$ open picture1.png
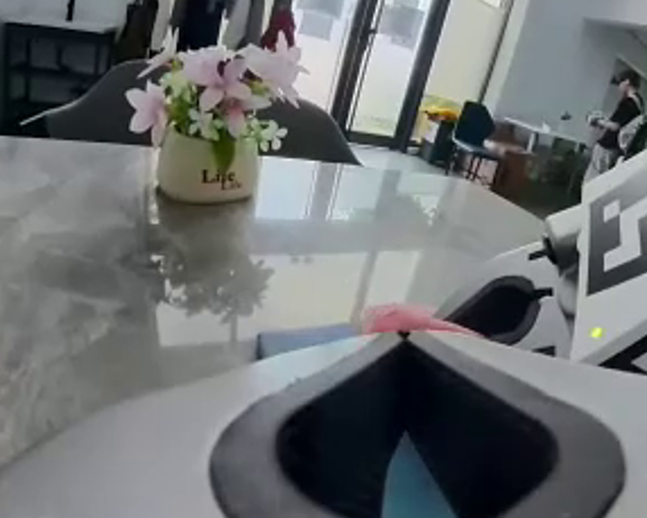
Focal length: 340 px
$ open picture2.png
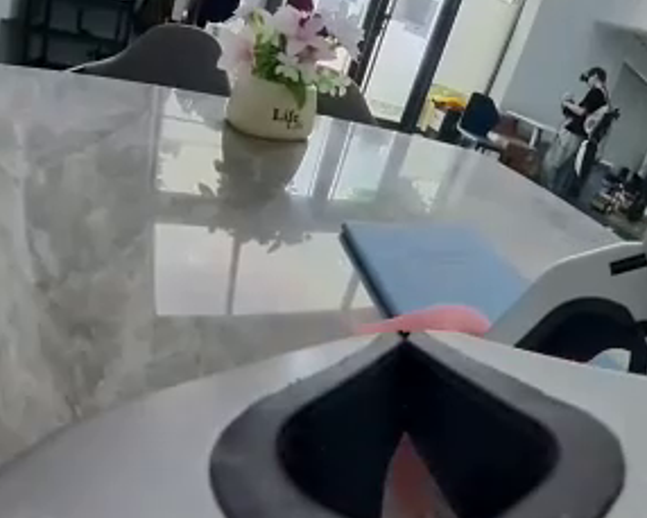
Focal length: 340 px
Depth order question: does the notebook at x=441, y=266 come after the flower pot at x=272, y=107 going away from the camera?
no
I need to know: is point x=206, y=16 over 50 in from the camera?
yes
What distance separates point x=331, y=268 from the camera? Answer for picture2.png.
10.3 in
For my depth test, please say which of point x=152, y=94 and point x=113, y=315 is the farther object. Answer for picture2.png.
point x=152, y=94
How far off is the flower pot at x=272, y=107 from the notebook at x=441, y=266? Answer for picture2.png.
11.7 in
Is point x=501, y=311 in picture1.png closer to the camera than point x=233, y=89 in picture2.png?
yes
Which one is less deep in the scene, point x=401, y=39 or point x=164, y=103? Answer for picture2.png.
point x=164, y=103
